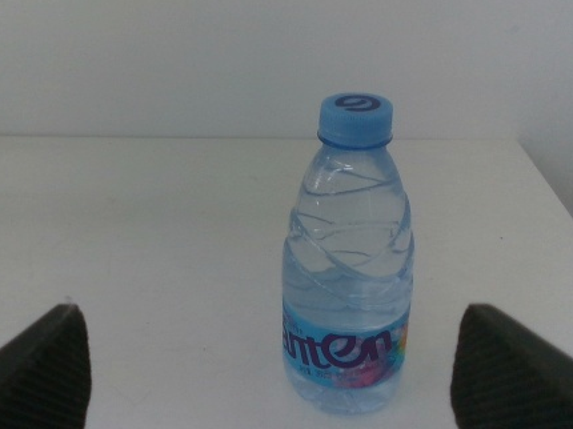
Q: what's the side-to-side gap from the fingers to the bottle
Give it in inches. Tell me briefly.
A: Estimate: 1.6 in to the right.
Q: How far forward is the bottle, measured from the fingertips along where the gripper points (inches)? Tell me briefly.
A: Estimated 5.4 in.
